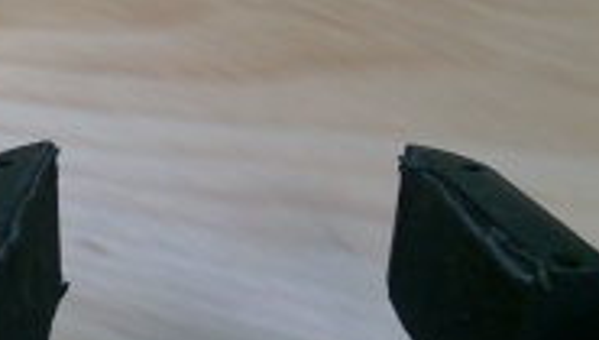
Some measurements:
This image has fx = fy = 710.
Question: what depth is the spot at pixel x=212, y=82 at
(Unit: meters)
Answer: 0.158

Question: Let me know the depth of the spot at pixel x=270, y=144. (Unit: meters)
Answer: 0.150

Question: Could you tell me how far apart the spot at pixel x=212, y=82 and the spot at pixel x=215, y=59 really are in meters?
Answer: 0.007

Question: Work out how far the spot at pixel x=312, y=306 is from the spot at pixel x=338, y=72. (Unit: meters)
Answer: 0.057

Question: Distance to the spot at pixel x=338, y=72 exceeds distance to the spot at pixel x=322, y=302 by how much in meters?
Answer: 0.031

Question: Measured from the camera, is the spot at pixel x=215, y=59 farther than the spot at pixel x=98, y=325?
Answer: Yep.

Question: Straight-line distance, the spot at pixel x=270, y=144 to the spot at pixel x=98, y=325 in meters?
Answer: 0.052

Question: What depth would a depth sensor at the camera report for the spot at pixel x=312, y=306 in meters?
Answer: 0.132

